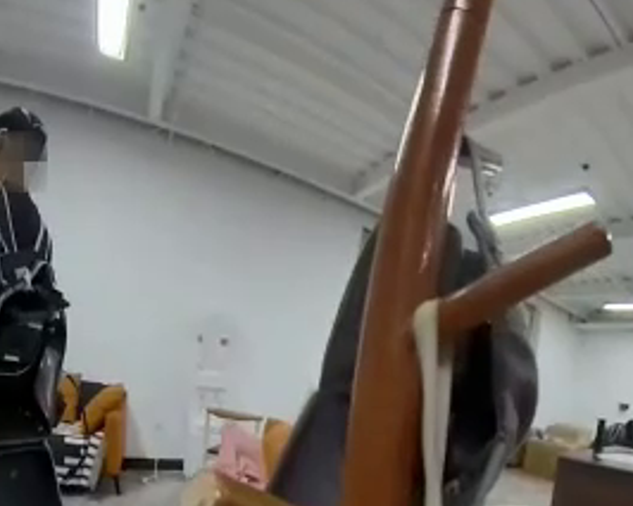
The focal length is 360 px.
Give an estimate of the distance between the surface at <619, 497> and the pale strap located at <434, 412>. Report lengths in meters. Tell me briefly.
~1.53 meters
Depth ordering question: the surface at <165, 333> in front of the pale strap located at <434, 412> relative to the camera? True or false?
false
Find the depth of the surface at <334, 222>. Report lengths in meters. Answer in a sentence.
It's 3.76 meters away.
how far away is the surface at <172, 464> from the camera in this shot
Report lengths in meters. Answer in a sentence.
It's roughly 2.71 meters from the lens.
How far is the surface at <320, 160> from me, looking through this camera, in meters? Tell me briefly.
Maybe 3.67 meters.
